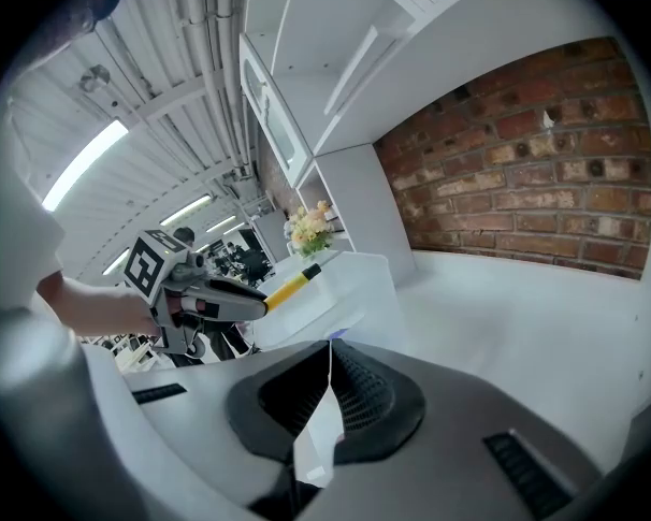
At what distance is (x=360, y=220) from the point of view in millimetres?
492

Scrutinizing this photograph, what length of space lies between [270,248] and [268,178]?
125.8cm

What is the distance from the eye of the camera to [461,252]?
46.7 cm

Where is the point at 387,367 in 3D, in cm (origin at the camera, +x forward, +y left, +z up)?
(6.7, -2.9, -5.2)

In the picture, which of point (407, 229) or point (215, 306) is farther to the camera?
point (407, 229)

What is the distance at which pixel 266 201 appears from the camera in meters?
3.184

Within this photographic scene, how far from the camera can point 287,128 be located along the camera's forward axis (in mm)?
409

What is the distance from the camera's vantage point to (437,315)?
14.38 inches

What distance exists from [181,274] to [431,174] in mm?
655

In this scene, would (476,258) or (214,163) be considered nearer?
(476,258)

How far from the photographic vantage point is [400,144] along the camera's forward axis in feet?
1.520

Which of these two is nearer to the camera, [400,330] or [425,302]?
[400,330]

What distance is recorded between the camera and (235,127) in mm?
1447

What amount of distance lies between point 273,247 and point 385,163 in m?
2.304

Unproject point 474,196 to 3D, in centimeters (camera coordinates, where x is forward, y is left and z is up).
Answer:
(34.4, -42.0, 18.5)

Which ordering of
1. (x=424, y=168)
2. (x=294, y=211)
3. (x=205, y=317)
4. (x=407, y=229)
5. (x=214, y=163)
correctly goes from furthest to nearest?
(x=214, y=163)
(x=294, y=211)
(x=407, y=229)
(x=424, y=168)
(x=205, y=317)

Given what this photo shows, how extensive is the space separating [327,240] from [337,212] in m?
0.150

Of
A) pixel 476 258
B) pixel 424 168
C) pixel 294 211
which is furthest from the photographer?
pixel 294 211

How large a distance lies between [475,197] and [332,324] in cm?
51.0

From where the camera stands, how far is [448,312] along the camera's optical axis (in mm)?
354

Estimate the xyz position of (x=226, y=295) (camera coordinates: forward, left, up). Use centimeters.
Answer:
(18.6, 12.5, -4.4)

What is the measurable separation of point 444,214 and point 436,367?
571 mm

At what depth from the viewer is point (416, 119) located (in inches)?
14.24
